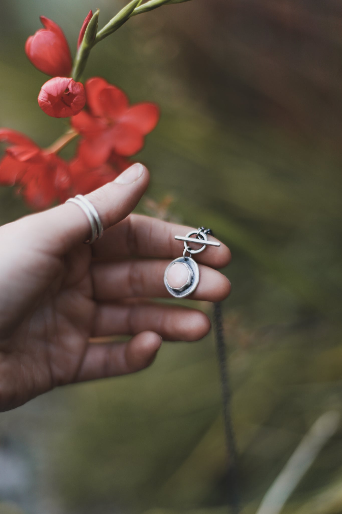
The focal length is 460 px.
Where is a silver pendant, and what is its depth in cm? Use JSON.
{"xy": [186, 264], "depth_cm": 22.2}
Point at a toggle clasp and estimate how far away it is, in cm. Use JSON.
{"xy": [197, 240], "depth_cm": 21.7}
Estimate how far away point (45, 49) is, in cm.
19.1
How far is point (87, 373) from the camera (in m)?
0.267
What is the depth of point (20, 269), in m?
0.202
